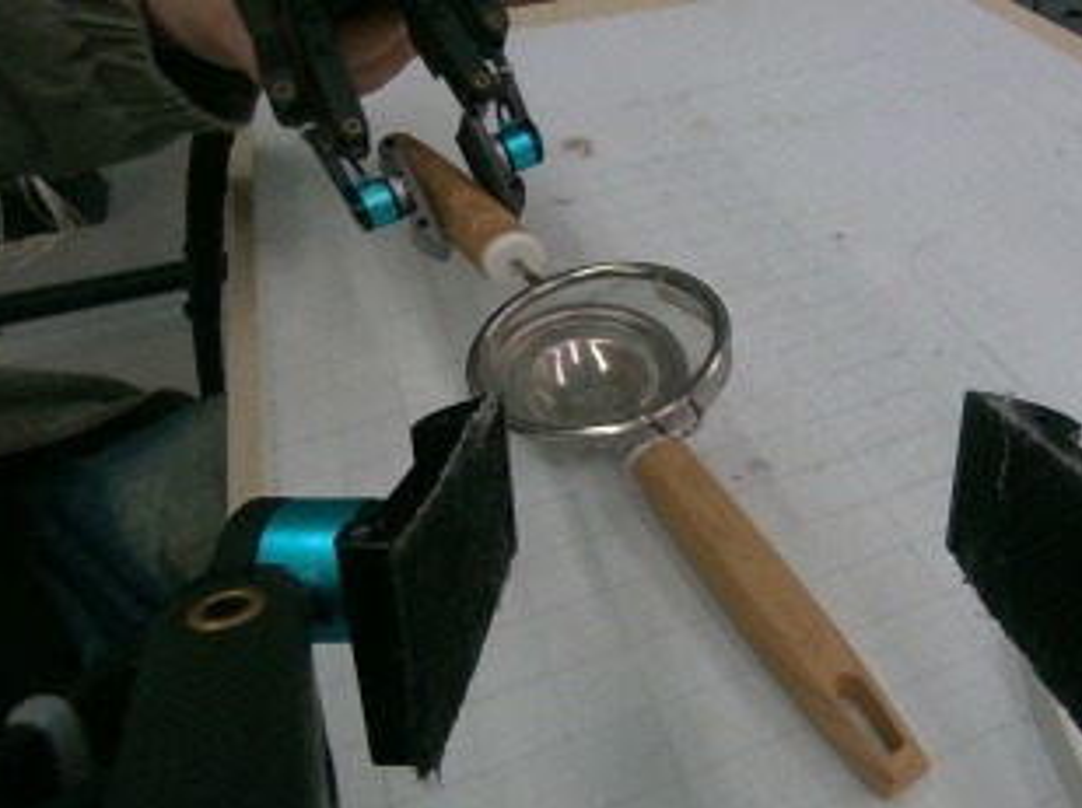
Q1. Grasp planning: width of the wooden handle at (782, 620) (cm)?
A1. 2 cm

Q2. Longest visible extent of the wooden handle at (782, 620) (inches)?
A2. 5 in

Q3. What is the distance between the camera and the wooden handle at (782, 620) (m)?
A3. 0.21 m

